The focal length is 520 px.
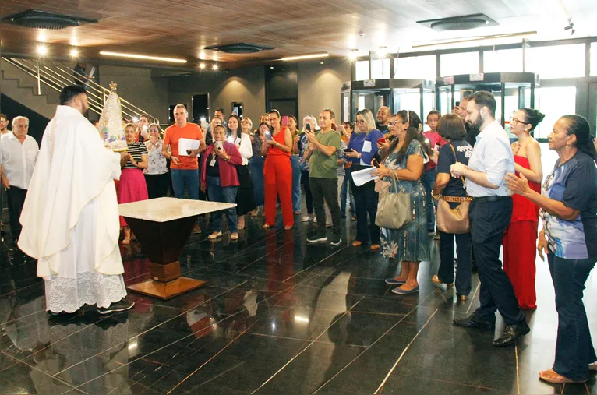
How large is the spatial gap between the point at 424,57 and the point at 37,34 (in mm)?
8730

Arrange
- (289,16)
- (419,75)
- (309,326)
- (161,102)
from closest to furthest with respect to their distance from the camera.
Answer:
(309,326), (289,16), (419,75), (161,102)

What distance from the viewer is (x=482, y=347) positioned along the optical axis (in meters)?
3.36

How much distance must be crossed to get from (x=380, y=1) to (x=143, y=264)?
4.52 metres

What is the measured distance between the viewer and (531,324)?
3.75 meters

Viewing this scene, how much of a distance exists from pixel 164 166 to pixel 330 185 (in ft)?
7.67

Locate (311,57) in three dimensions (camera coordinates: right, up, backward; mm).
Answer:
(319, 3481, -13008)

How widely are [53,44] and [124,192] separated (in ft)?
18.0

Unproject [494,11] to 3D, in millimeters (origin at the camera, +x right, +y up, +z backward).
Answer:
(2914, 2769, -7793)

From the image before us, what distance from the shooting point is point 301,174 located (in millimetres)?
8516

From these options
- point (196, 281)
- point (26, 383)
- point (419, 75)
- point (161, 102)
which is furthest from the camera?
point (161, 102)

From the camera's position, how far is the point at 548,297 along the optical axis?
4.33 m

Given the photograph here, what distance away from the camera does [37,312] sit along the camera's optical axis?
167 inches

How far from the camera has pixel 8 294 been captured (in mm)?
4766

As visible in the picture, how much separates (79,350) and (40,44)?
8.38m

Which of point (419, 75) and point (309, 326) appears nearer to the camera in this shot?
point (309, 326)

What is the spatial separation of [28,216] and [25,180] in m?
2.89

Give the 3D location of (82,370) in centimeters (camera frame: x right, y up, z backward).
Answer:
(-131, -104, -316)

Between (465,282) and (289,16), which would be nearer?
(465,282)

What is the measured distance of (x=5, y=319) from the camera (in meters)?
4.11

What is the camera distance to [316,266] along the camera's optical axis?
545 cm

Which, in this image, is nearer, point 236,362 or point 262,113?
point 236,362

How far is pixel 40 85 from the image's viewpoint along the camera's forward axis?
11148 mm
